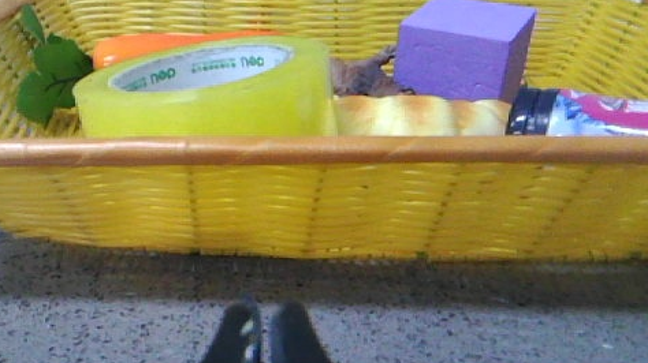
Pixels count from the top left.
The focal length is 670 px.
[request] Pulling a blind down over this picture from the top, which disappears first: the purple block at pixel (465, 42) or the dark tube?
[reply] the purple block
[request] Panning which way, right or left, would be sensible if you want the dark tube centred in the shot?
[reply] right
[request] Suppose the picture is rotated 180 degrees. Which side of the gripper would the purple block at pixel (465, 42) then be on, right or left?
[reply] left
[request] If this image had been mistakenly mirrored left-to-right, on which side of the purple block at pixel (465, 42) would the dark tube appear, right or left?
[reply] left
